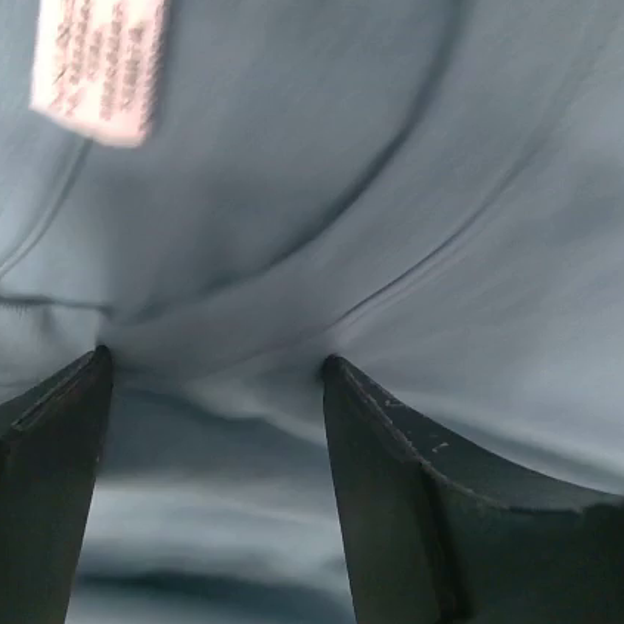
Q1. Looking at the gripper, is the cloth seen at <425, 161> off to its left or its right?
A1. Right

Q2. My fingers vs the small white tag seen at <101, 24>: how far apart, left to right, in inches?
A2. Left by 0.7 in

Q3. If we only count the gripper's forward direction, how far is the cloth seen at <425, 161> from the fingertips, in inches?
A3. Roughly 0.5 in

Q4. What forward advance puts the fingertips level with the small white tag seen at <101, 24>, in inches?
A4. Roughly 0.8 in

